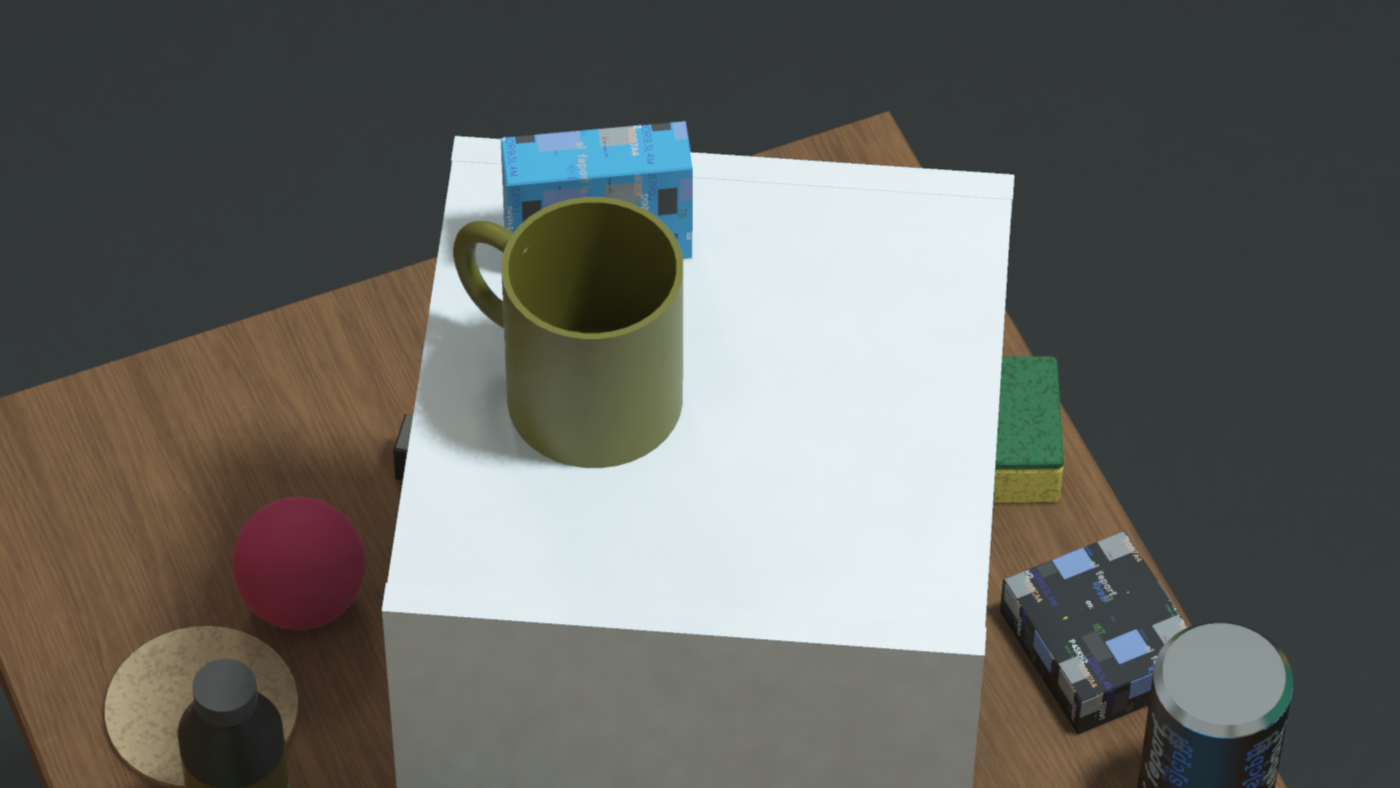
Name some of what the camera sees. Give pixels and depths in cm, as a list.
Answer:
- ball (298, 563): 239.6 cm
- bottle (231, 732): 227.8 cm

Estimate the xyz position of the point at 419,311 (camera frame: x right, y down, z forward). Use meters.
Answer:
(-0.149, -0.044, 2.570)

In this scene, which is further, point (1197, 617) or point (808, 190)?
point (1197, 617)

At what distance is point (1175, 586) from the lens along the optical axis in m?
3.270

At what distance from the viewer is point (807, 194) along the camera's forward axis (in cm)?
223.4

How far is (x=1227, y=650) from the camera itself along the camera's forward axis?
7.522 feet

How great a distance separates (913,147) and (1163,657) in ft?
4.109

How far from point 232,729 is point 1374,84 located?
4.930 feet

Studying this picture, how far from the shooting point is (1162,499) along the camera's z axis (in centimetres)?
331.4

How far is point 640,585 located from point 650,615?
17 mm

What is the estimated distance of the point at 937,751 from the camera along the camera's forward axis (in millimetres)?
2141

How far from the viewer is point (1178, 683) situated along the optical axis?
228.1cm

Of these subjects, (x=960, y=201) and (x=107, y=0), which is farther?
(x=107, y=0)

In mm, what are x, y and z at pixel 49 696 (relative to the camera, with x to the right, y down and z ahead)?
(-325, 151, 2420)

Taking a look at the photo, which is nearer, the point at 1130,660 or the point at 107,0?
the point at 1130,660

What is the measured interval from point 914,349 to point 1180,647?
0.223 m

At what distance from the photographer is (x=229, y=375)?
8.345 ft

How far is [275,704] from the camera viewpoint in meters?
2.413
